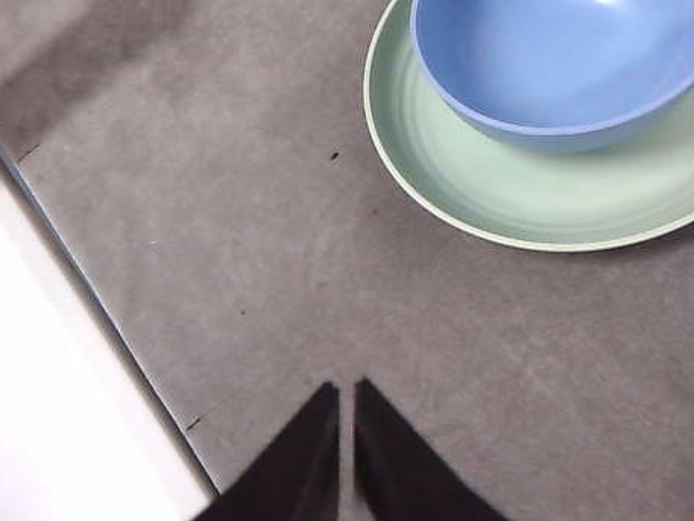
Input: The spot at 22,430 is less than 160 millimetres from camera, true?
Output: No.
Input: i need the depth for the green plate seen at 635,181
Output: It's roughly 309 millimetres from the lens.
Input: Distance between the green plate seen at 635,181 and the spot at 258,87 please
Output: It's about 217 millimetres.
